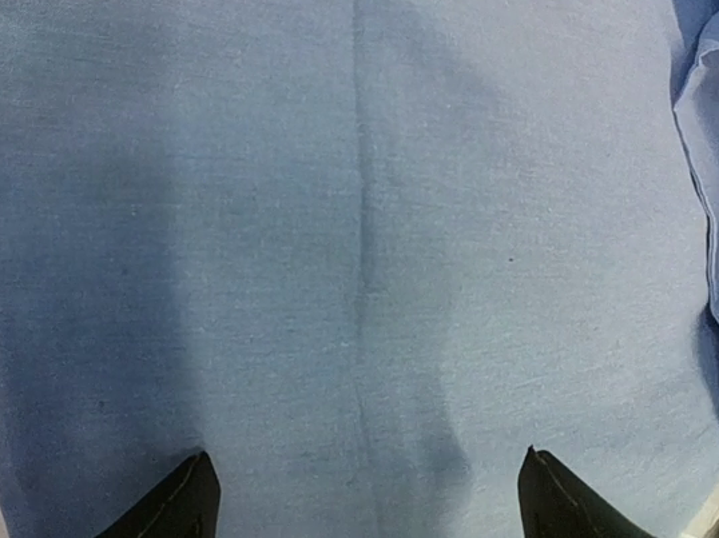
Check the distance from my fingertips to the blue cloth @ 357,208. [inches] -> approx. 2.5 in
